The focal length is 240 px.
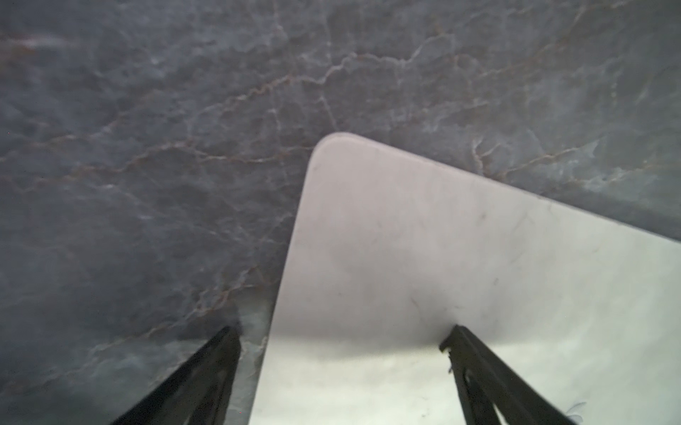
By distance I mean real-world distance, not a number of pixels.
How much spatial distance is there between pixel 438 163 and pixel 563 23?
0.177 feet

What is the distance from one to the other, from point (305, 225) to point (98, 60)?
7.3 centimetres

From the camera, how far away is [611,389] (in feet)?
0.41

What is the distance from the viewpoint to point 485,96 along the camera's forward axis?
0.08 m

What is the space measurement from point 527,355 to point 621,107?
0.338 feet

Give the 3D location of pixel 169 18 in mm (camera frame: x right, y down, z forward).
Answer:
(-46, -48, 65)

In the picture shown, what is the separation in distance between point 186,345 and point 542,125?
6.23 inches

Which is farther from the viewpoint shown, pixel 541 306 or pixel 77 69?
pixel 541 306

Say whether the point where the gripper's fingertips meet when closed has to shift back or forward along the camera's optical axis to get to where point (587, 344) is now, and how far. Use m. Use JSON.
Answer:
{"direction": "forward", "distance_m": 0.019}

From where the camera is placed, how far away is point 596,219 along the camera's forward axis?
9.7 centimetres

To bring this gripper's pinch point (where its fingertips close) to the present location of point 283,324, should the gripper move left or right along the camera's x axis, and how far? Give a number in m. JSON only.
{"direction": "left", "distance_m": 0.024}

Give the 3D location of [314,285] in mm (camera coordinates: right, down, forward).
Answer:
(-10, 28, 94)

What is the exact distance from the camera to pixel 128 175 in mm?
76

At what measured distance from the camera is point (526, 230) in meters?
0.10

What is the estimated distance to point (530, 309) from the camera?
10.6 centimetres

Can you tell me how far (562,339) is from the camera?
111 mm

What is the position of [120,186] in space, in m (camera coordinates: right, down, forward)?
(-0.071, -0.007, 0.076)

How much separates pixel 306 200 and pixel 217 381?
67 mm

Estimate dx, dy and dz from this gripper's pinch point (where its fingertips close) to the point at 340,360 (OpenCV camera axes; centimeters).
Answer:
(0.0, 1.2, 1.0)

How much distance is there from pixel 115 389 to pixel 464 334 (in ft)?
0.48

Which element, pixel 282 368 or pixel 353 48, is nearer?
pixel 353 48

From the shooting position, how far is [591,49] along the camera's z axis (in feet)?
0.26

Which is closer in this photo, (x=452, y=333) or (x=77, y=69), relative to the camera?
(x=77, y=69)

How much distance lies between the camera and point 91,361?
3.79 inches

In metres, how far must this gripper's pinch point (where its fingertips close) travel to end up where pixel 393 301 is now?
0.03
